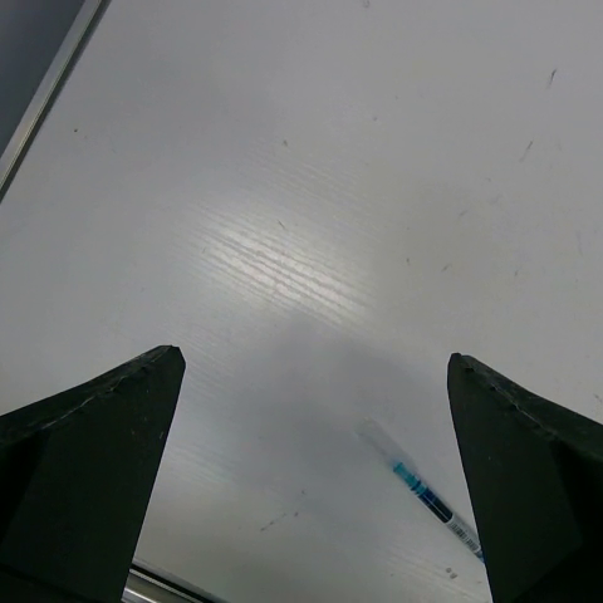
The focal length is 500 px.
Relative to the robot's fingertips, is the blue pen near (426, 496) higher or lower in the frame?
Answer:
Lower.
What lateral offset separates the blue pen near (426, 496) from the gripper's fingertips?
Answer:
70 millimeters right.
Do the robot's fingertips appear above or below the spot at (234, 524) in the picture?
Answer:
Above.
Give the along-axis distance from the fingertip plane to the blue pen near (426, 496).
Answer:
Approximately 30 millimeters.
